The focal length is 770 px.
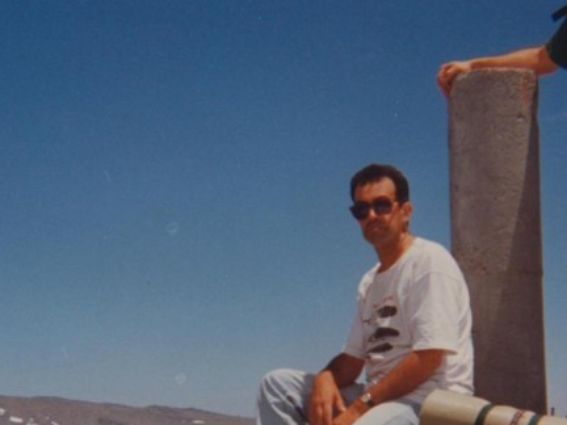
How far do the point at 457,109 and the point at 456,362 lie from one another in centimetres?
242

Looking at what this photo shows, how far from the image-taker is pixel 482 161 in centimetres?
663

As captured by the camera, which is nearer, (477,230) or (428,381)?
(428,381)

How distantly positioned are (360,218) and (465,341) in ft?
3.94

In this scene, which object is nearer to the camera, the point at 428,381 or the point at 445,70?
the point at 428,381

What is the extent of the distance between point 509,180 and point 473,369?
1712mm

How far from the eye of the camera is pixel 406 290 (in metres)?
5.50

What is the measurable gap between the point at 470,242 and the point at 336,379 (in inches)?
66.2

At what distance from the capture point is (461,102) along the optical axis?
6.77 metres

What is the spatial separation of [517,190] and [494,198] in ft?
0.71

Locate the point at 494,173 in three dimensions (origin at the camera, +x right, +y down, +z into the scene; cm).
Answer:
(181, -32, 659)

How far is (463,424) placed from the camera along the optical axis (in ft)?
16.4

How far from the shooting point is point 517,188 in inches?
259

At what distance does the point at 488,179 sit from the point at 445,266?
1.43 meters

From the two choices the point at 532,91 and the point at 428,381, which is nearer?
the point at 428,381

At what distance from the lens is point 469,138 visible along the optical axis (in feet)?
22.0

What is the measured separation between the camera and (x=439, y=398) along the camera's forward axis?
5068mm

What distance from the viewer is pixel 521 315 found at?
6.39 m

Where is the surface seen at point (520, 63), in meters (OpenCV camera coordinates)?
(2.06, -1.27, 6.80)

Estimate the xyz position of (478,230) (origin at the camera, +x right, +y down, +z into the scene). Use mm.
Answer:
(1671, 162, 6542)

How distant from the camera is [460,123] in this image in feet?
22.2
